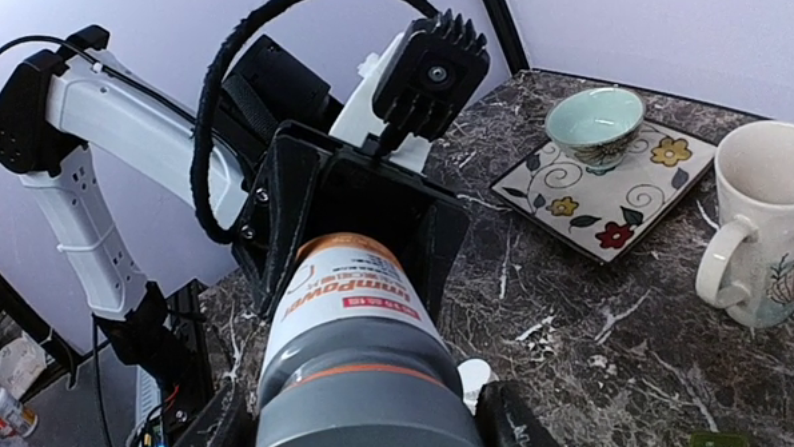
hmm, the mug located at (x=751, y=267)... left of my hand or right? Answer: Right.
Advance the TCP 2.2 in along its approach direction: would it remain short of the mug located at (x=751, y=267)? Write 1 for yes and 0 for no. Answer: 1
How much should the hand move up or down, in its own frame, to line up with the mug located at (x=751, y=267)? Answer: 2.6 in down.
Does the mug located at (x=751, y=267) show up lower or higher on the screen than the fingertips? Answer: Higher.
